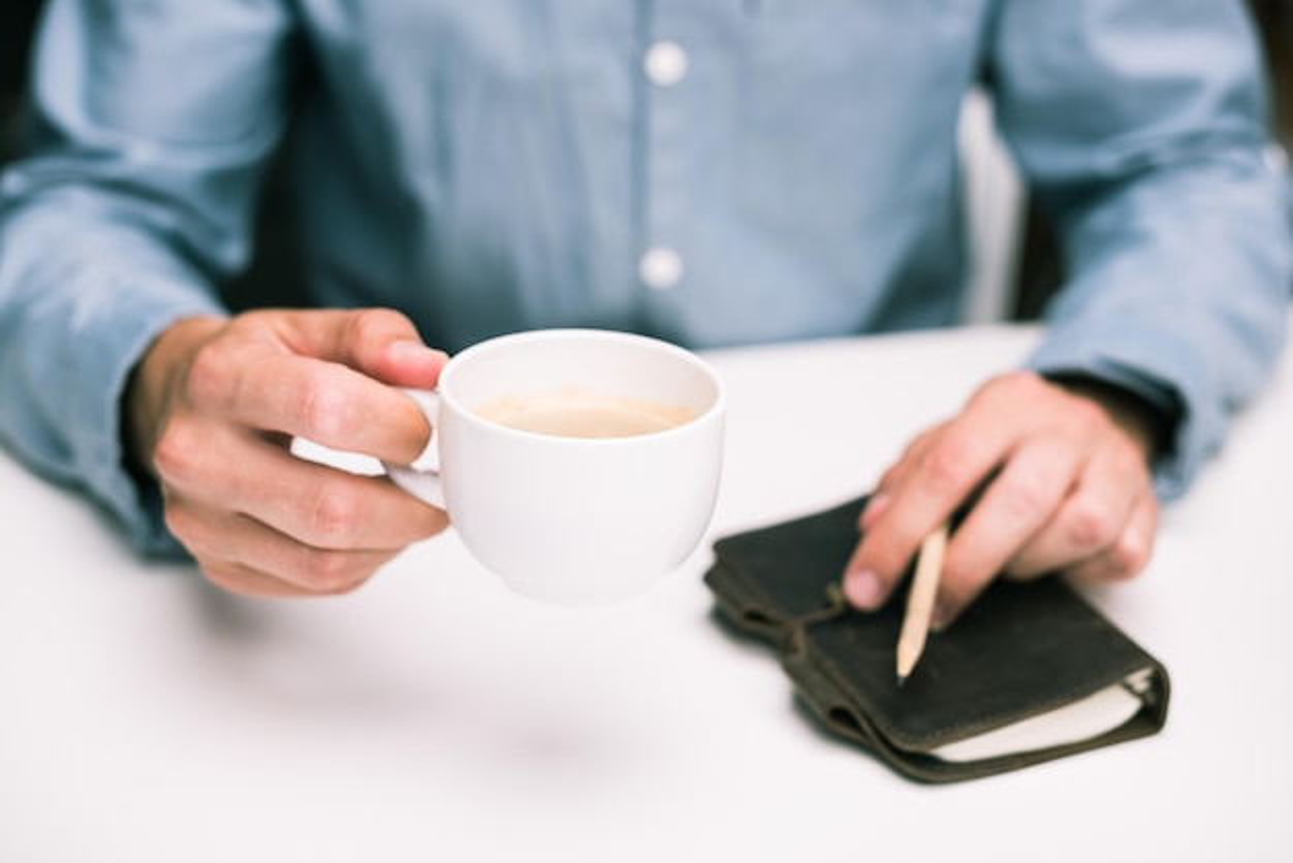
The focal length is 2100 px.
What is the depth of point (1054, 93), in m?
1.074
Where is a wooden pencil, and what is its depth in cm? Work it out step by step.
Location: (922, 601)
Edge pixels: (901, 684), (942, 523)
Apparent span = sqrt((942 - 901)^2 + (684 - 523)^2) = 166 px
True span ≈ 5.8 cm
Depth = focal length * true span / apparent span = 2100 * 5.8 / 166 = 73.4 cm
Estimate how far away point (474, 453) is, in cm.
61.4
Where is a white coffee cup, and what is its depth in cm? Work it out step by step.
Location: (564, 475)
Edge pixels: (387, 467), (721, 463)
Apparent span = sqrt((721 - 387)^2 + (467 - 463)^2) = 334 px
True span ≈ 10.0 cm
Depth = focal length * true span / apparent span = 2100 * 10.0 / 334 = 62.9 cm
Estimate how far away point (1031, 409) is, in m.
0.799
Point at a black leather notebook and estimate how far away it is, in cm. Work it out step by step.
Location: (961, 672)
Edge pixels: (709, 585), (1159, 725)
Apparent span = sqrt((1159 - 709)^2 + (725 - 585)^2) = 471 px
True span ≈ 16.1 cm
Depth = focal length * true span / apparent span = 2100 * 16.1 / 471 = 71.8 cm
